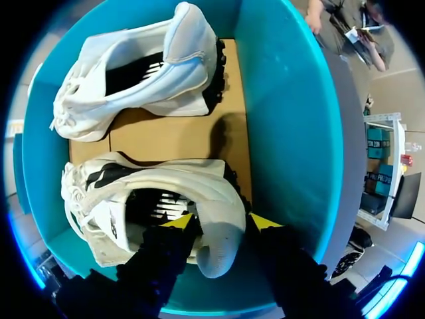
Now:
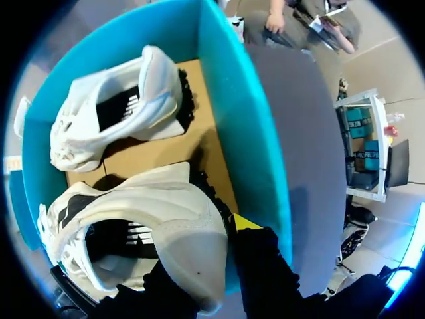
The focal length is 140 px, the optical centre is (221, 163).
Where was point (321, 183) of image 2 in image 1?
hidden
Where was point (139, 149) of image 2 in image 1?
[152, 126]
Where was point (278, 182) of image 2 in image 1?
[331, 198]
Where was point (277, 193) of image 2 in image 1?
[326, 212]
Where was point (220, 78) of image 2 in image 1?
[266, 56]
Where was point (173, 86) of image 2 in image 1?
[208, 52]
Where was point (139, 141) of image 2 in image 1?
[153, 116]
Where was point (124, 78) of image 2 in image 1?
[147, 42]
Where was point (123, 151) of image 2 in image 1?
[133, 125]
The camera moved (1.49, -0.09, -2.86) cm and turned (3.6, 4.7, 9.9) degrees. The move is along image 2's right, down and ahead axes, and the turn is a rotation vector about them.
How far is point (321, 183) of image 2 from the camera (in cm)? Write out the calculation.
In image 1: hidden, so can't triangulate
Depth by eye ≈ 25.3 cm
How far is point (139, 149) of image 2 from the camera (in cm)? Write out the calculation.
In image 1: (152, 126)
Lens distortion: too large to triangulate
Depth by eye ≈ 19.1 cm
